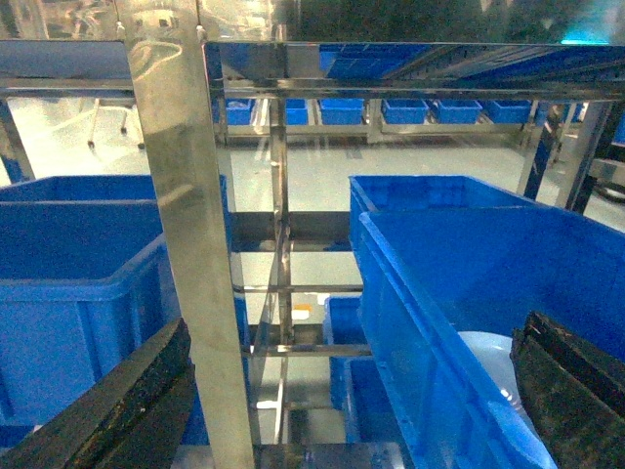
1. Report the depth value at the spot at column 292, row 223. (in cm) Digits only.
108.3
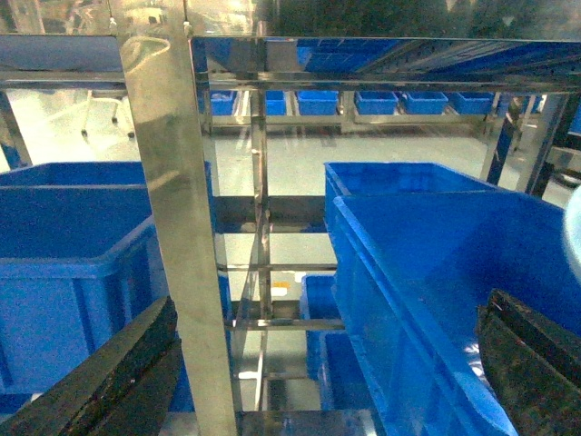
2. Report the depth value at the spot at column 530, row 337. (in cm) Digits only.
8.1
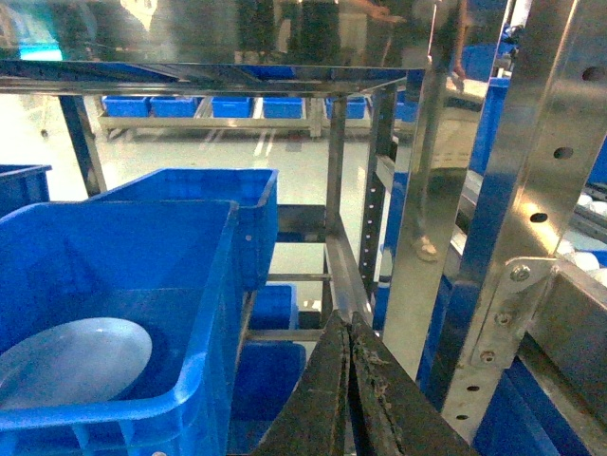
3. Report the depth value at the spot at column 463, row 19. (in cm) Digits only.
18.6
